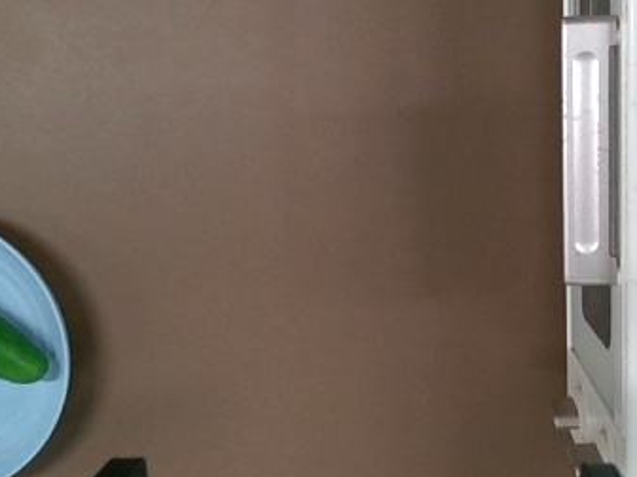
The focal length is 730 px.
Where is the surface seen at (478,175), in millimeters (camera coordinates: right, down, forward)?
(122, -48, 544)

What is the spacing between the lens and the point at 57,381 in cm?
58.5

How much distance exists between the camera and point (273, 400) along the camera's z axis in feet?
1.92

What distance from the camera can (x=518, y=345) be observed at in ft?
1.81

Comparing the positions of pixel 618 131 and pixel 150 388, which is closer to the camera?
pixel 618 131

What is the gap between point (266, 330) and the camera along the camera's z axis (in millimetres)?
580

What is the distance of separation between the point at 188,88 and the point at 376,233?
18.0 centimetres

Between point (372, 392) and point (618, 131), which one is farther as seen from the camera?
point (372, 392)

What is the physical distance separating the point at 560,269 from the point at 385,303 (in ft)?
0.45

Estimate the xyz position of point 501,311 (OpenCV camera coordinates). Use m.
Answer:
(0.141, 0.056, 0.553)

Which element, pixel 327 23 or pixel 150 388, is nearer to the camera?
pixel 327 23

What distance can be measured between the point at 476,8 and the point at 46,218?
36.5 centimetres

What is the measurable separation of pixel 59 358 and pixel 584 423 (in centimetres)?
38.9

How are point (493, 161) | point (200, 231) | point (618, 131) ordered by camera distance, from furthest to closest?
point (200, 231), point (493, 161), point (618, 131)

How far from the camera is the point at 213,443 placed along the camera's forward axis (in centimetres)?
59.6

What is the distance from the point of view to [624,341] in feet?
1.12

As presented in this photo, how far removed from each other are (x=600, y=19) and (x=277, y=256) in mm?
312

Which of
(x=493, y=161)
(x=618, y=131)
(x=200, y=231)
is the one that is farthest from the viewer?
(x=200, y=231)

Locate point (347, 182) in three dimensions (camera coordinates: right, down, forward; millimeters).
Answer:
(23, -43, 559)

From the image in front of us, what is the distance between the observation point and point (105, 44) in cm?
57.0

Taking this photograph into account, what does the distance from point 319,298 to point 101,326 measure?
171mm

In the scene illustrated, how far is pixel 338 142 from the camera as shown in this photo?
557mm

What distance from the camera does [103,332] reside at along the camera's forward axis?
59.7 cm
